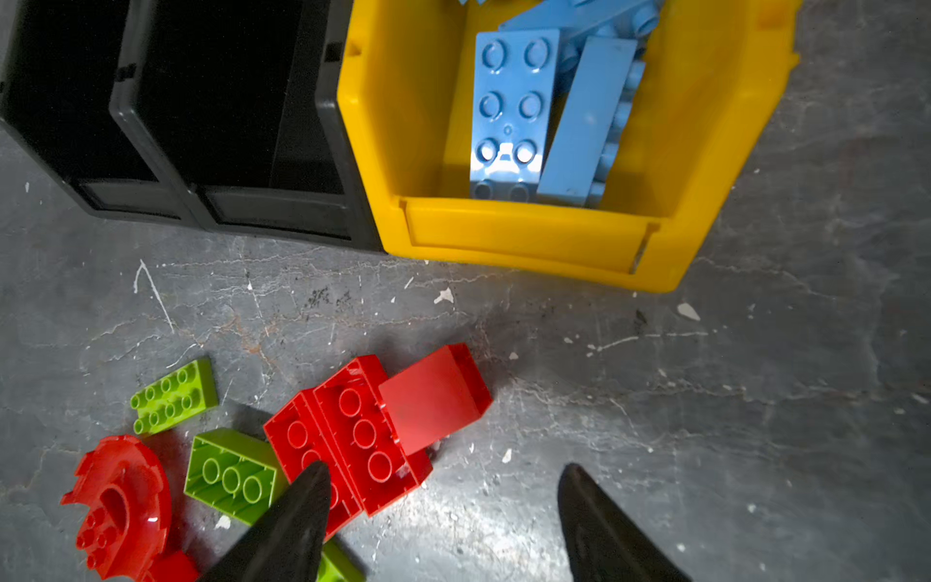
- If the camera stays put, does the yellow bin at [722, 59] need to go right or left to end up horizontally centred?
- left
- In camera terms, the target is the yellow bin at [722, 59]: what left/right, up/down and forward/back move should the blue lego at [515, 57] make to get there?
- right 4.6cm, down 2.7cm, back 3.9cm
